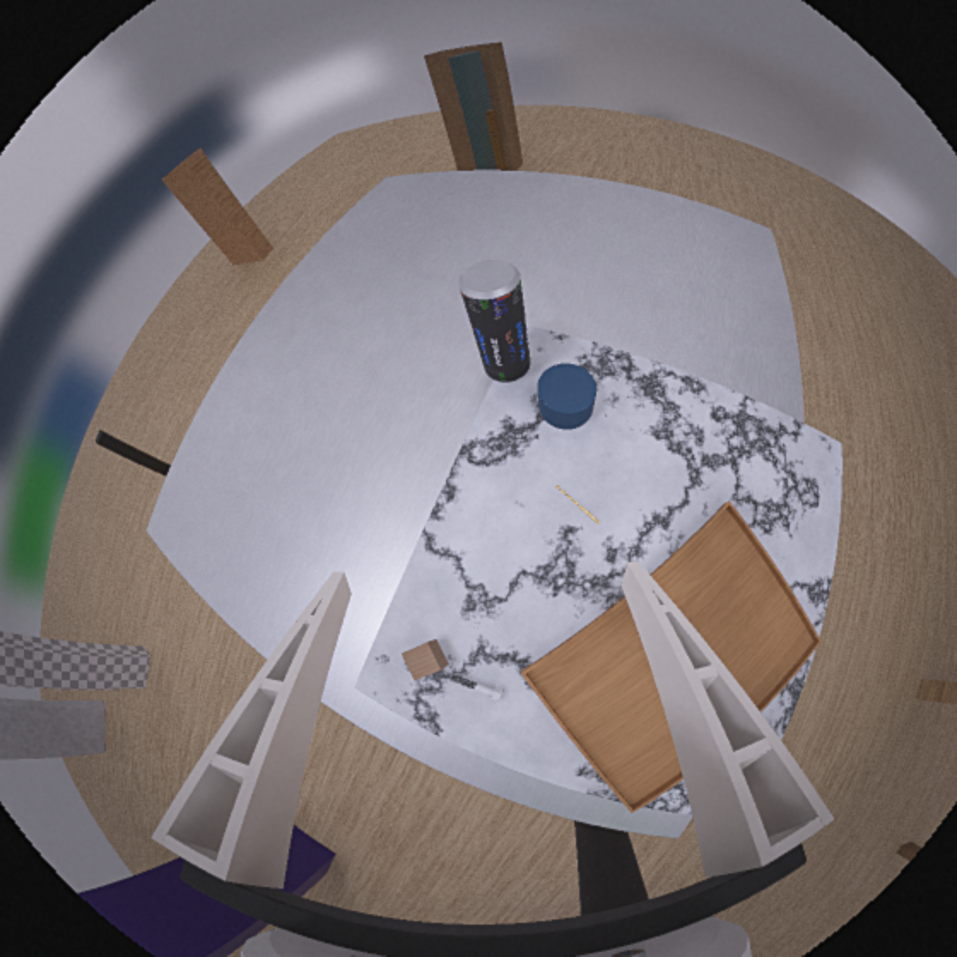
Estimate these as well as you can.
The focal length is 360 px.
fingertips to the can at x=498, y=318 along approach axis: 235 millimetres
jaw tips to the cube forward along the gripper's pointing direction: 96 millimetres
finger alignment to the can at x=498, y=318: Right by 15 millimetres and up by 67 millimetres
end effector to the cylinder at x=566, y=395 axial: 245 millimetres
fingertips to the tray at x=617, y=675: 246 millimetres
offset from gripper axis to the bolt: Left by 1 millimetre and down by 216 millimetres
